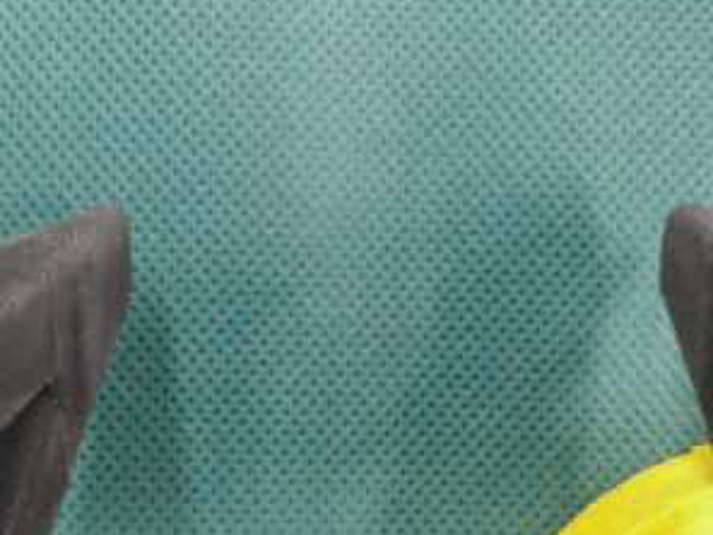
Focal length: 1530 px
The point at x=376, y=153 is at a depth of 17.4 centimeters.
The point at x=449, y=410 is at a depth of 17.5 centimeters.
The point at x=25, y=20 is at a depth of 17.3 centimeters.
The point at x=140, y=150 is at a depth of 17.3 centimeters.
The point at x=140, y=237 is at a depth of 17.4 centimeters.
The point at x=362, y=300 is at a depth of 17.5 centimeters.
